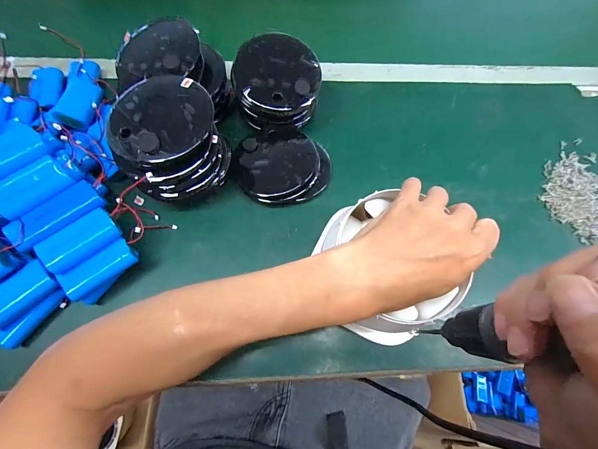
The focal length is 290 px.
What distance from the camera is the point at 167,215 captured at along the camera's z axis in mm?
344

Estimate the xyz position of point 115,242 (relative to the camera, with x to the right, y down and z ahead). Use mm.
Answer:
(-183, 18, 287)

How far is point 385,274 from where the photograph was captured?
0.637ft

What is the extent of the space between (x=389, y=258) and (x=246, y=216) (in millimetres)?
198

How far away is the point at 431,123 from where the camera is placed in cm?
41.8

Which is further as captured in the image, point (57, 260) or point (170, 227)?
point (170, 227)

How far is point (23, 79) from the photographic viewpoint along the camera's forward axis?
1.253 feet

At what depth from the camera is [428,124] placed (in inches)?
16.42

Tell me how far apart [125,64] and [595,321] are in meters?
0.459

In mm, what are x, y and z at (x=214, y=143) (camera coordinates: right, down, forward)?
(-92, -89, 315)

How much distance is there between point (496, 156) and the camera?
1.339 feet

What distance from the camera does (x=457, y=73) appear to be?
457 mm

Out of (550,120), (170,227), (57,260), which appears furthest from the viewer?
(550,120)

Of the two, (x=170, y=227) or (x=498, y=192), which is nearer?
(x=170, y=227)

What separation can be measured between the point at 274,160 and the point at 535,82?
443mm

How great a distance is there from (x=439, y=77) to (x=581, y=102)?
0.224m

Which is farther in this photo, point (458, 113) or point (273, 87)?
point (458, 113)

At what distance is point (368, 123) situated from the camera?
1.357 feet

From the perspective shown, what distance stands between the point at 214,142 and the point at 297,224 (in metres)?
0.132

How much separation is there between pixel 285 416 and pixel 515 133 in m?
0.537

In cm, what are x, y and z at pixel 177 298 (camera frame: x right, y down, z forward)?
(-8.9, 5.4, 21.1)

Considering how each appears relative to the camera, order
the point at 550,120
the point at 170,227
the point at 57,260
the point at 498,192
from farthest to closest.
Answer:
the point at 550,120 > the point at 498,192 > the point at 170,227 > the point at 57,260

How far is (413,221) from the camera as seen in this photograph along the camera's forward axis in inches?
8.21
